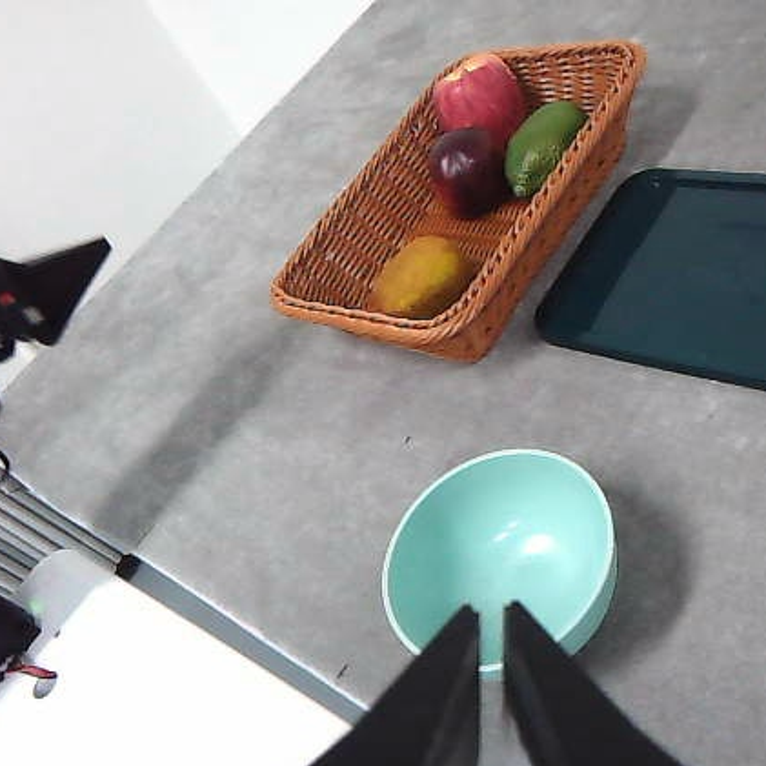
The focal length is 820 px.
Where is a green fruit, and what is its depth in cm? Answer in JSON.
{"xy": [535, 146], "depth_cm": 58.1}
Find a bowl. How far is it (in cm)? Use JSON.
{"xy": [515, 526], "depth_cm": 44.8}
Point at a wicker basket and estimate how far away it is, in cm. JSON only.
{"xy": [386, 208], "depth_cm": 65.3}
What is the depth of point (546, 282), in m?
0.580
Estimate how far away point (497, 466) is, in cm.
43.4
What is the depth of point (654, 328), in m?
0.510
